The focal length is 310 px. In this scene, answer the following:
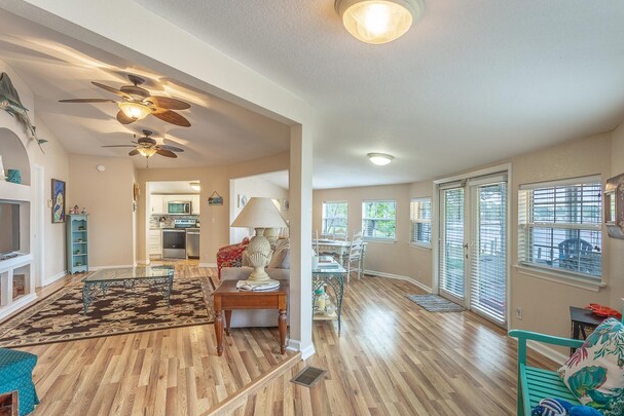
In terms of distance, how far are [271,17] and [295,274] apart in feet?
6.19

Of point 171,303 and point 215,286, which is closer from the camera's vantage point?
point 171,303

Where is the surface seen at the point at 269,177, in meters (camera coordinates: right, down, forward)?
(-1.06, -0.77, 7.88)

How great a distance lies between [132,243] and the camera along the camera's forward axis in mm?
6802

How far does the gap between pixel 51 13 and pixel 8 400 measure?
1392 millimetres

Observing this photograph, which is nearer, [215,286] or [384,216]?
[215,286]

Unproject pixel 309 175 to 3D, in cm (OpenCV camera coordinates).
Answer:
(-2, -29, 275)

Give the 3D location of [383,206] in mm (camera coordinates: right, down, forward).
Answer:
(1573, -22, 6864)

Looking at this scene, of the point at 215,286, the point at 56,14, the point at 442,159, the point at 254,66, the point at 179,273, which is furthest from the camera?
the point at 179,273

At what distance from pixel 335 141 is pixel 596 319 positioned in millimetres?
2681

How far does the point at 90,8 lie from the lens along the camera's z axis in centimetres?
130

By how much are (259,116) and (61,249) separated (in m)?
5.12

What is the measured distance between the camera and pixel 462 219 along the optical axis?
185 inches

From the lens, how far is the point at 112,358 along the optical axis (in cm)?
266

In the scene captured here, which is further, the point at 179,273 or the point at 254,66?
the point at 179,273

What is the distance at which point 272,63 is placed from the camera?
76.4 inches

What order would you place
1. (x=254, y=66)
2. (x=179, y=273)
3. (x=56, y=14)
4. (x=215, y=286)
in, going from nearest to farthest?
1. (x=56, y=14)
2. (x=254, y=66)
3. (x=215, y=286)
4. (x=179, y=273)

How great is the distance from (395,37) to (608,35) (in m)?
0.93

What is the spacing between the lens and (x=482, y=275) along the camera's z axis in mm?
4195

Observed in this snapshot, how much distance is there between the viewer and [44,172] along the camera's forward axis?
534cm

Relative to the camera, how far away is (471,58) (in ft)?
5.47

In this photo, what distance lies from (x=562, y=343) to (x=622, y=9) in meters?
1.64

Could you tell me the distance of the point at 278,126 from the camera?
3.88 meters
